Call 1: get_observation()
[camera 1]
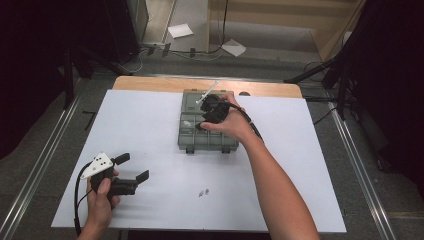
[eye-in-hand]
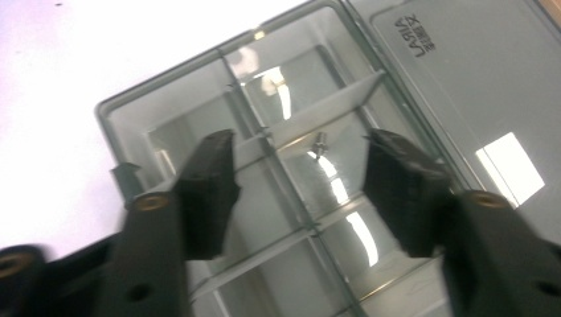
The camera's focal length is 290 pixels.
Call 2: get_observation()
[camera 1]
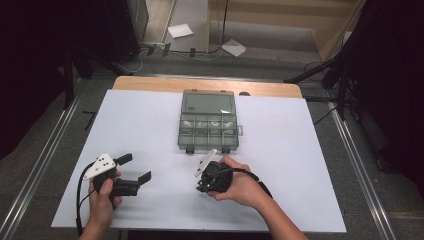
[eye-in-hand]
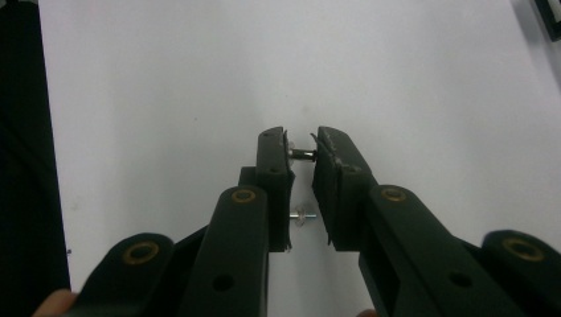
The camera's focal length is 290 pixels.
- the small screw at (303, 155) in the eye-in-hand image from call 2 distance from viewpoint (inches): 4
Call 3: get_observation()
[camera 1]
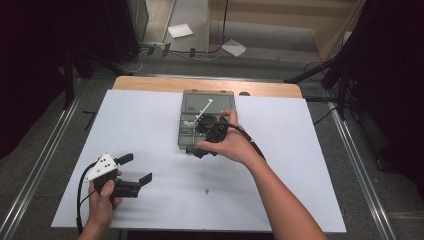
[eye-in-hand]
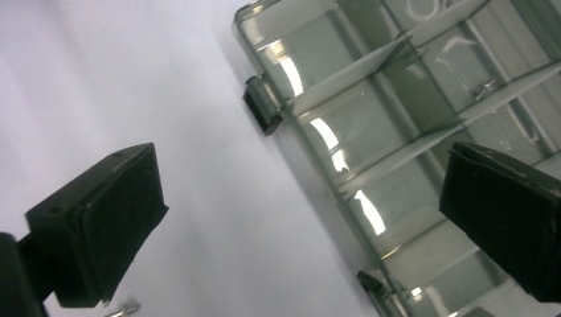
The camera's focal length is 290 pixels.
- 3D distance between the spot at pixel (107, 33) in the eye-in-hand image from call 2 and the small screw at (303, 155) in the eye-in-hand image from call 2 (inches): 5
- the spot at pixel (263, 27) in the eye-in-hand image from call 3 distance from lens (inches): 7
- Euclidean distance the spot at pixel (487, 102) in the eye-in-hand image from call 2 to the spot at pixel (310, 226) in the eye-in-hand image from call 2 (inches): 4
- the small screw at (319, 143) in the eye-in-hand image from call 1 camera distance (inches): 7
